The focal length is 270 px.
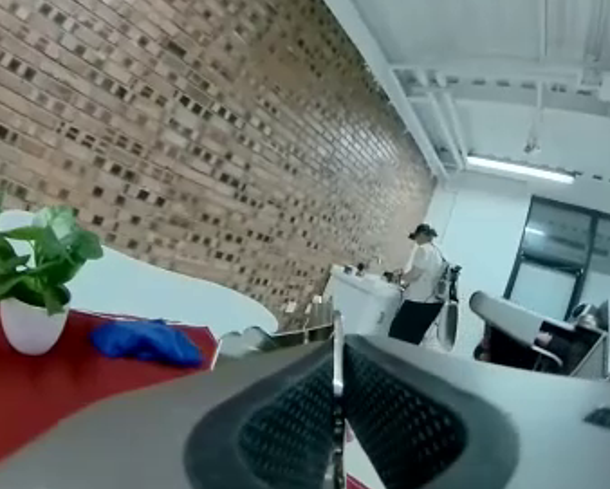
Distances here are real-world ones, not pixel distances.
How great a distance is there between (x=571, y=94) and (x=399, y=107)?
5.906 feet

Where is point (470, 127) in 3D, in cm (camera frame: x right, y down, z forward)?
(222.0, -155.1, 303.2)

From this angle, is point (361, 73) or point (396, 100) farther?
point (396, 100)

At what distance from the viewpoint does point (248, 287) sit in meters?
2.06

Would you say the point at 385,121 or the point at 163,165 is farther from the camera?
the point at 385,121

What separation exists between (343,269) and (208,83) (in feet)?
6.77

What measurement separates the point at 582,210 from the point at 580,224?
0.24 metres

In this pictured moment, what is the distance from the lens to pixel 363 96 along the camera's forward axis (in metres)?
2.20

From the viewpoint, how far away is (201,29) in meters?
1.15

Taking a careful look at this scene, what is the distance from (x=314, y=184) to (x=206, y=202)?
911mm

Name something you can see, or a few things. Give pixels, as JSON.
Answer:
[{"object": "thin clip", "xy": [336, 462]}]

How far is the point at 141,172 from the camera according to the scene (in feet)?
4.18

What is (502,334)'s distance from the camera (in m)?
0.24

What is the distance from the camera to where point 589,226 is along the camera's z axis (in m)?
2.77

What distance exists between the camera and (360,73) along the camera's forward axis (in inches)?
81.03

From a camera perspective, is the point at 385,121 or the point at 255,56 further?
the point at 385,121

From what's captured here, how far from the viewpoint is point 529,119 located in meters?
2.25

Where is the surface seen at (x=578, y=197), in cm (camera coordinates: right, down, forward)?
(402.0, -54.0, 281.8)
